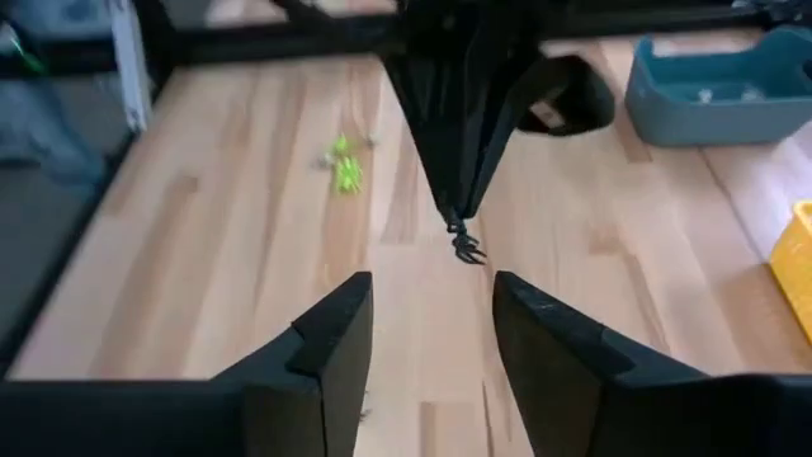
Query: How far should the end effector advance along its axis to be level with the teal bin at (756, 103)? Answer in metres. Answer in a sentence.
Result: Along the tool axis, the teal bin at (756, 103) sits beyond the tool tip by 0.253 m.
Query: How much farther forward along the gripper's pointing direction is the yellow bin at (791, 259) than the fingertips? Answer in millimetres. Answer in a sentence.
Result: The fingertips would come level with the yellow bin at (791, 259) after a forward move of 166 mm.
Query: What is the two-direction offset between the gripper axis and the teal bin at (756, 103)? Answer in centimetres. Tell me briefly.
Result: The gripper should go 27.8 cm right and 3.2 cm up.
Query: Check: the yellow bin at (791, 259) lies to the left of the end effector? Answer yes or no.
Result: no
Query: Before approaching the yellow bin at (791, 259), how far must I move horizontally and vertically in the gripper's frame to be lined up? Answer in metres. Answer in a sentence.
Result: It's 0.262 m right and 0.068 m down in the gripper's frame.
